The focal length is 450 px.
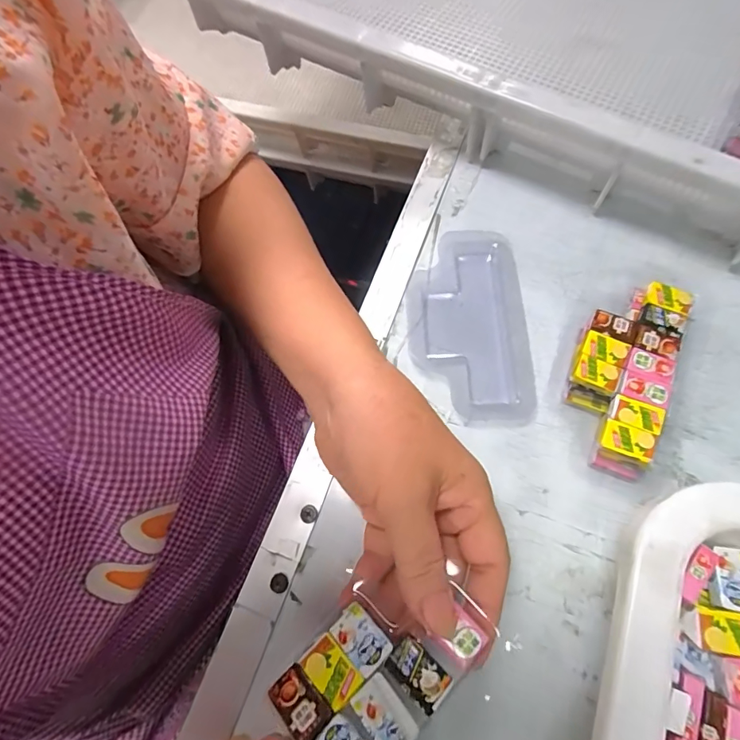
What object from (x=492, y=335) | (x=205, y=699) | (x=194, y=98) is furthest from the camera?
(x=492, y=335)

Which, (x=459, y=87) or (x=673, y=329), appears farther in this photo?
(x=459, y=87)

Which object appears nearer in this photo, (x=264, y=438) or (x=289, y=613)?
(x=289, y=613)

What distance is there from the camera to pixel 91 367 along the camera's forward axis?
0.579 ft

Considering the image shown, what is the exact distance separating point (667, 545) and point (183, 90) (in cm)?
33.0

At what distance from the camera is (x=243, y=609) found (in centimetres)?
24.5

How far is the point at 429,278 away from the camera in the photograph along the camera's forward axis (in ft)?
1.035

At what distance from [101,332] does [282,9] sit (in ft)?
0.960

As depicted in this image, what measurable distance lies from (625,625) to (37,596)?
9.31 inches

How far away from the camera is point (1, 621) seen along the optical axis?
172mm

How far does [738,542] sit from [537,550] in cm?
9.1

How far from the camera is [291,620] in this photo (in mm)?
242

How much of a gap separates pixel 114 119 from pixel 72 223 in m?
0.048

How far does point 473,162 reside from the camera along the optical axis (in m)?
0.356

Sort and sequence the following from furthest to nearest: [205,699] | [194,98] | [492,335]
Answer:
1. [492,335]
2. [194,98]
3. [205,699]

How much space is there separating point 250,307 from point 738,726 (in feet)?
0.948

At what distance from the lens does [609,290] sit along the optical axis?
31.3cm

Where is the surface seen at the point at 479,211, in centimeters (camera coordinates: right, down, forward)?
(8.3, -12.1, 33.9)

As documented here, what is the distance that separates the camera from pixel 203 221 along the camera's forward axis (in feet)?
0.880

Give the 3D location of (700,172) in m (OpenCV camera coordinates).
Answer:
(0.197, -0.118, 0.264)

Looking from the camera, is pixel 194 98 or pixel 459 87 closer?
pixel 194 98

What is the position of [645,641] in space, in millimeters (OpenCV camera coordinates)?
(108, 106, 174)

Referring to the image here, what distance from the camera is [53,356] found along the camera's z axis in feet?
0.541
